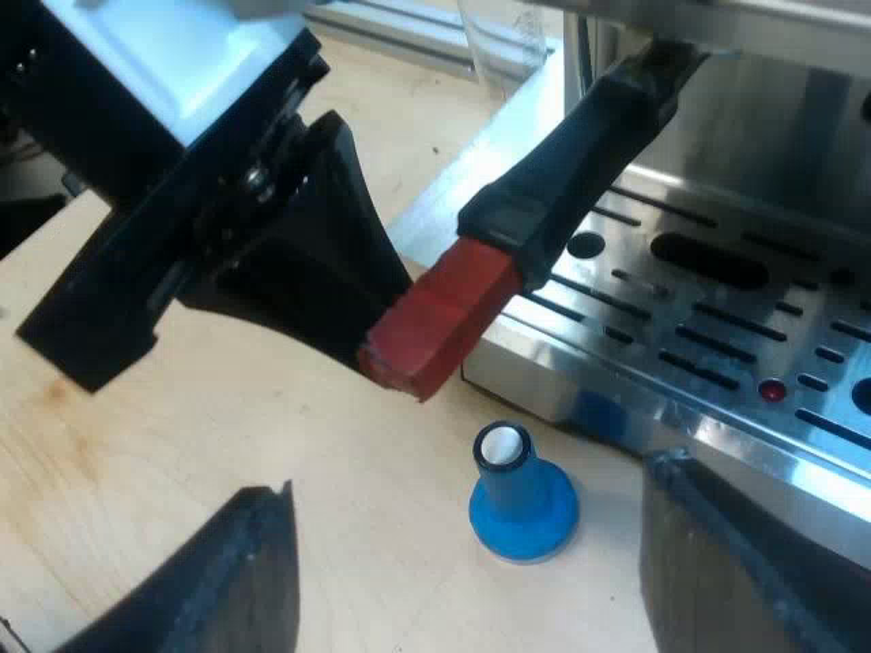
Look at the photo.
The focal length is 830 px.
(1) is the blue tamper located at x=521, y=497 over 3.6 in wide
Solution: No
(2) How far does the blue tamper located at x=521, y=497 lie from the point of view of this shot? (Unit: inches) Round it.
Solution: 14 in
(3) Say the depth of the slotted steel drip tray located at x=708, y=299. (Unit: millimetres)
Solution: 378 mm
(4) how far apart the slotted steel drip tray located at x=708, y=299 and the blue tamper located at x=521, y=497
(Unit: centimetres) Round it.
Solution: 12 cm
